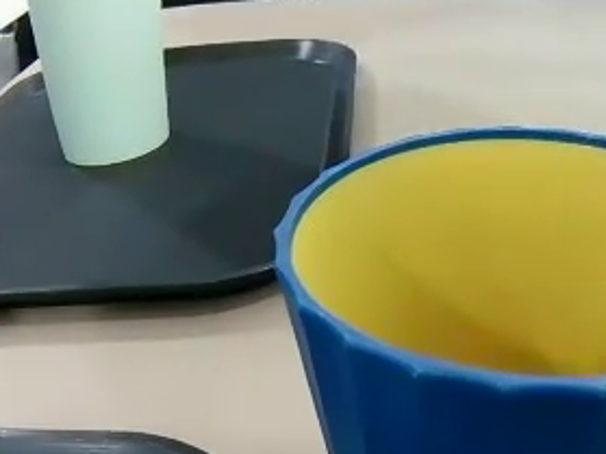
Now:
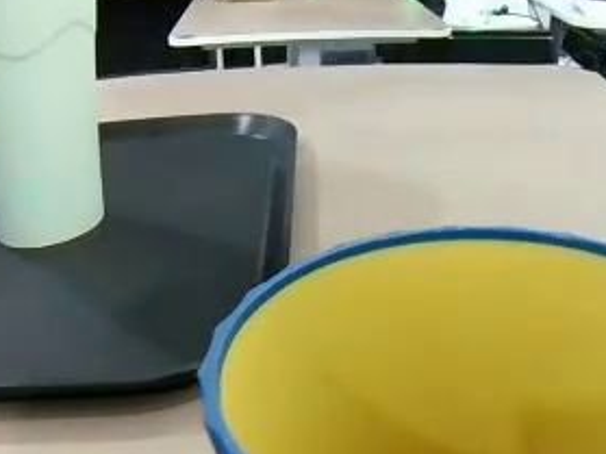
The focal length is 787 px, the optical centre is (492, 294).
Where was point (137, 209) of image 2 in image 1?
[202, 129]
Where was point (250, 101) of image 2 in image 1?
[311, 28]
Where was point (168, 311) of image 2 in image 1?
[231, 222]
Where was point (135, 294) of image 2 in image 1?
[200, 206]
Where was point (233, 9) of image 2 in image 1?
out of view
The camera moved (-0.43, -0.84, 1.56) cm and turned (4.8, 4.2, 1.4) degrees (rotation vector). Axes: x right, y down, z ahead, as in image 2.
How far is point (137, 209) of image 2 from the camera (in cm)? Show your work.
In image 1: (202, 129)
Lens distortion: too large to triangulate
Depth ≈ 41.4 cm
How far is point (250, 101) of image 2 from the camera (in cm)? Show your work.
In image 1: (311, 28)
Lens distortion: too large to triangulate
Depth ≈ 63.6 cm
